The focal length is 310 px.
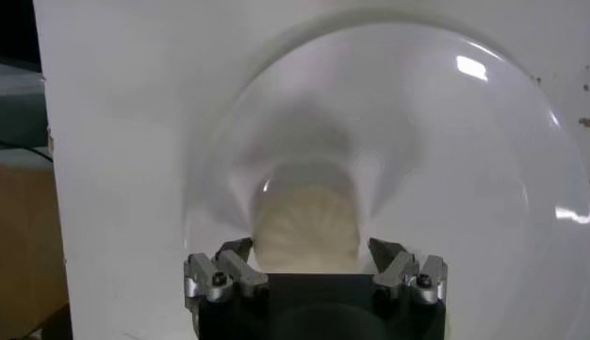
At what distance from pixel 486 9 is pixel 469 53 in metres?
0.07

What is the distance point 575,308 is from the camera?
262 millimetres

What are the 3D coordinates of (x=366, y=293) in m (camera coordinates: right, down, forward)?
(0.035, 0.060, 0.149)

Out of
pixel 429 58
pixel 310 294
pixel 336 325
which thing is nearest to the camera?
pixel 336 325

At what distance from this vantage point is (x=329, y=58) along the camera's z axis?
226 millimetres

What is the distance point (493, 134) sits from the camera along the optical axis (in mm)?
249

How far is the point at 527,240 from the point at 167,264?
11.85 inches

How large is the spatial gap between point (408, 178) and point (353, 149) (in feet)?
0.17

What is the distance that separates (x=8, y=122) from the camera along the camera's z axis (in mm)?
718

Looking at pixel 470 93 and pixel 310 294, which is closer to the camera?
pixel 310 294

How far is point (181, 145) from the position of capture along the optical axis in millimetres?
244

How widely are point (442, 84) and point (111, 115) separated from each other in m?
0.26

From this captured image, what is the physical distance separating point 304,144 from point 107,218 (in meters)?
0.17

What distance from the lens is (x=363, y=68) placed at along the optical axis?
232 mm

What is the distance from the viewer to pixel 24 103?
0.71 metres

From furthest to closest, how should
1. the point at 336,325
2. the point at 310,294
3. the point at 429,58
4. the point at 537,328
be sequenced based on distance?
the point at 537,328
the point at 429,58
the point at 310,294
the point at 336,325

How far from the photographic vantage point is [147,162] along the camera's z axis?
24.3cm

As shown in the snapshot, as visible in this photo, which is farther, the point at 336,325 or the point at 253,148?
the point at 253,148

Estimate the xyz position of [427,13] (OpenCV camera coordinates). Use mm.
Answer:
(109, -128, 252)

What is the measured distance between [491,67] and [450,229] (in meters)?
0.13

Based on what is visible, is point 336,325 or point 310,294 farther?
point 310,294

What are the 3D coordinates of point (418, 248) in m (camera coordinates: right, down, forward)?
(0.104, 0.066, 0.257)

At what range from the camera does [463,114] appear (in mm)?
247
